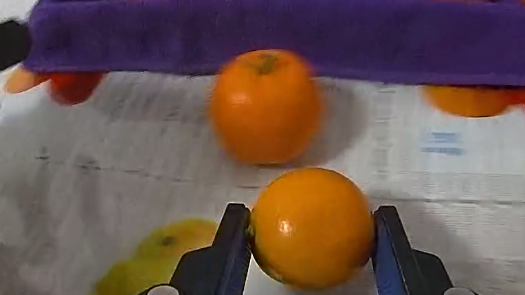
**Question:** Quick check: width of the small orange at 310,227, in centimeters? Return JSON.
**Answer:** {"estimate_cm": 3.1}

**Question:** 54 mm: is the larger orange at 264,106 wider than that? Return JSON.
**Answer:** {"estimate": false}

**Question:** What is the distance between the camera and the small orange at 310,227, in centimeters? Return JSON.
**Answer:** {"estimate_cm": 10.2}

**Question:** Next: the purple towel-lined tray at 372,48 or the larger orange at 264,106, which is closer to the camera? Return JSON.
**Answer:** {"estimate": "larger orange"}

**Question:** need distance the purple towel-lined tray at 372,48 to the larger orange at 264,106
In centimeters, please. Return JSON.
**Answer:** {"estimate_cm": 5.9}

